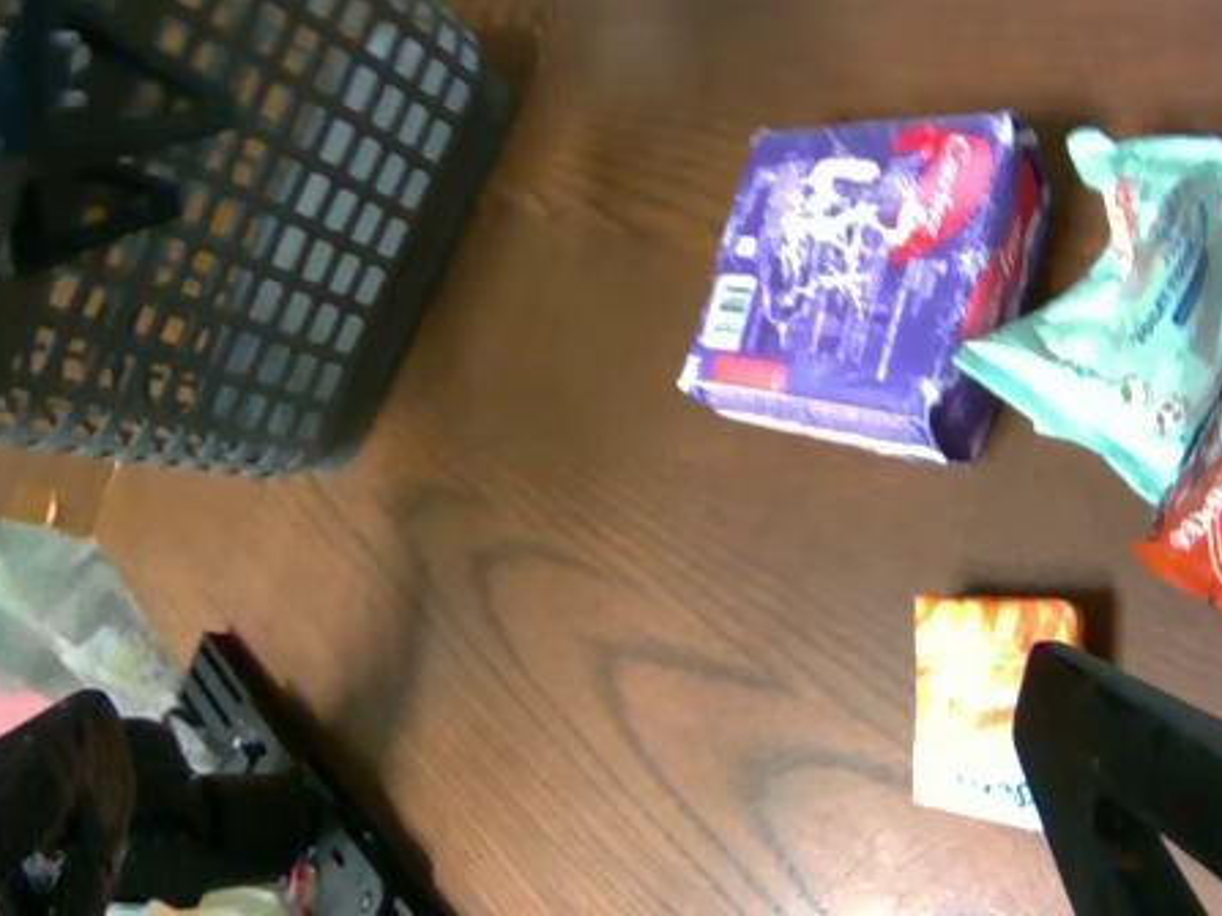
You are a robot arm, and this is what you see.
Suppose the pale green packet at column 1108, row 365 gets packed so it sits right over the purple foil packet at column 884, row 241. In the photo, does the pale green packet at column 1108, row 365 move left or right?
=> Left.
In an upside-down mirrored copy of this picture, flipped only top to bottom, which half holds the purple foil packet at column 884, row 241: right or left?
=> Right.
